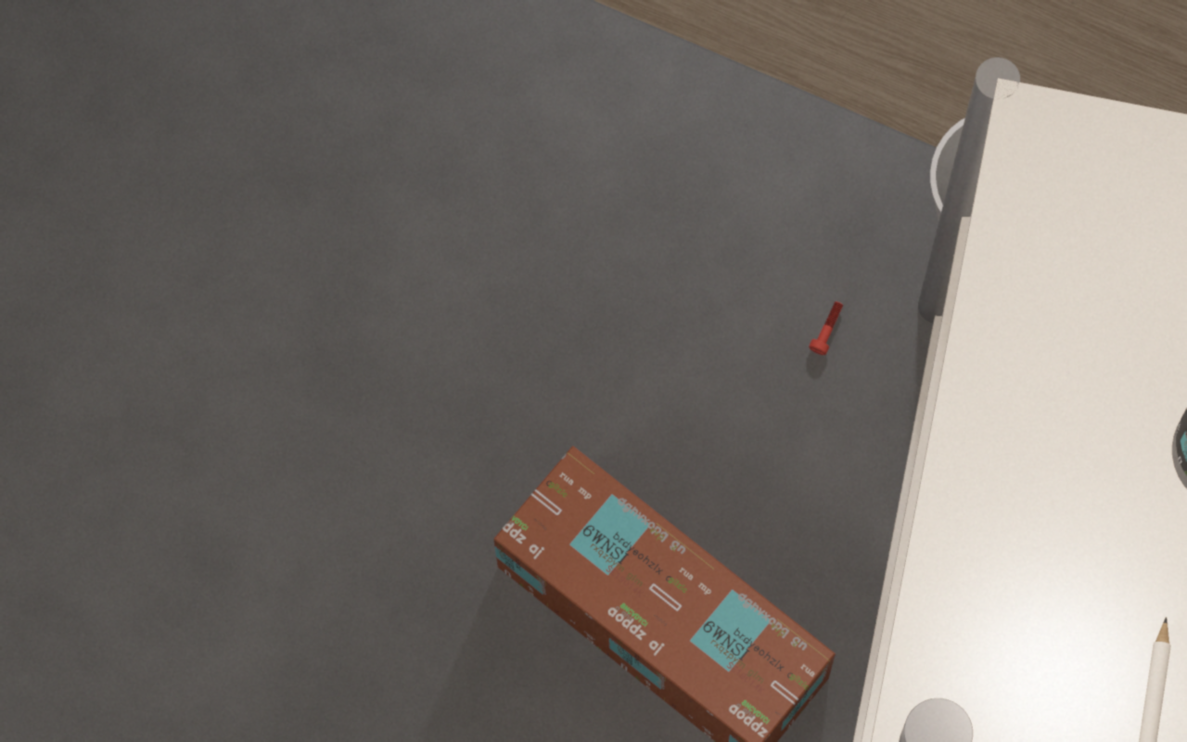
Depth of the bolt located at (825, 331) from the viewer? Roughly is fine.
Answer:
approx. 222 centimeters
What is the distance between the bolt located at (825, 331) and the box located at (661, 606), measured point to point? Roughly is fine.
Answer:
approx. 21 centimeters
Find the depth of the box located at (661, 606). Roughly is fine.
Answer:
approx. 211 centimeters
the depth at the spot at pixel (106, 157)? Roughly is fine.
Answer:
approx. 226 centimeters
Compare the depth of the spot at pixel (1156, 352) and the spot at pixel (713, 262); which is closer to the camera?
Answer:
the spot at pixel (1156, 352)
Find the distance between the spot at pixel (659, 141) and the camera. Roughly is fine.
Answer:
approx. 226 centimeters
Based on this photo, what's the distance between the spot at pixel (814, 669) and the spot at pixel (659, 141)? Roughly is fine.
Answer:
approx. 35 centimeters
